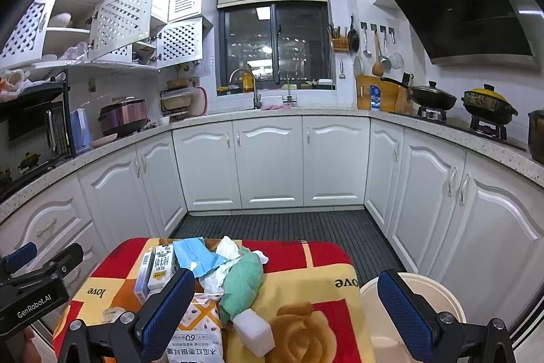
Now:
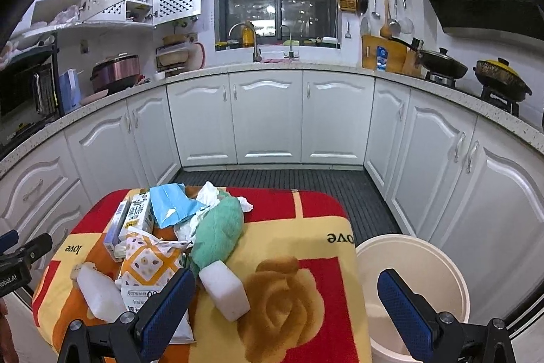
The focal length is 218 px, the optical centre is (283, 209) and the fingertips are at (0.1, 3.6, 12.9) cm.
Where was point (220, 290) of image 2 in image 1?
[252, 333]
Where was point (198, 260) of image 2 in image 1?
[228, 308]
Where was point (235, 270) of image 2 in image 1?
[262, 315]
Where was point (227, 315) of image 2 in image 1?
[256, 352]
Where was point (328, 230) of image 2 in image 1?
[335, 277]
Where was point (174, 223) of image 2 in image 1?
[200, 275]
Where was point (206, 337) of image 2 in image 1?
out of view
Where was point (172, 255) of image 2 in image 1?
[209, 305]
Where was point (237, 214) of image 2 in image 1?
[258, 268]
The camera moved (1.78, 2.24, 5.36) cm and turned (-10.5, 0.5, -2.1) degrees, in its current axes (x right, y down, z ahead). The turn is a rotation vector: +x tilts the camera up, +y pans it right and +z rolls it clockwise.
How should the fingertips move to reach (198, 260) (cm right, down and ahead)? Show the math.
Match in image 1: (228, 308)
Lens distortion: significant, but it mostly cancels in the depth
Corrected for the turn = (228, 308) rotated by (10.5, -0.5, 2.1) degrees = (227, 261)
Parallax in x = 227 − 198 = 29 px
Pixels from centre = 227 − 283 = -56 px
Depth = (focal length × move right − pixels from centre × move ahead) ÷ parallax = (218 × 1.78 − (-56) × 5.36) ÷ 29 = (388.04 − (-300.16)) ÷ 29 = 688.2 ÷ 29 = 23.7 cm
Right of the camera ≈ -10.0 cm
Down from the camera ≈ 6.0 cm
Offset = (right, down, depth) − fingertips = (-10.0, 6.0, 23.7) − (0.1, 3.6, 12.9) = (-10.1, 2.4, 10.8) cm
Is that point where the fingertips would close? no
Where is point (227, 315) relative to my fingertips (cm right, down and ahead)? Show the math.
Match in image 1: (256, 352)
Lens distortion: significant, but it mostly cancels in the depth
Corrected for the turn = (256, 352) rotated by (10.5, -0.5, 2.1) degrees = (253, 300)
Parallax in x = 253 − 227 = 26 px
Pixels from centre = 253 − 283 = -30 px
Depth = (focal length × move right − pixels from centre × move ahead) ÷ parallax = (218 × 1.78 − (-30) × 5.36) ÷ 26 = (388.04 − (-160.8)) ÷ 26 = 548.84 ÷ 26 = 21.1 cm
Right of the camera ≈ -6.1 cm
Down from the camera ≈ 11.5 cm
Offset = (right, down, depth) − fingertips = (-6.1, 11.5, 21.1) − (0.1, 3.6, 12.9) = (-6.2, 7.9, 8.2) cm
Is that point where the fingertips would close? no
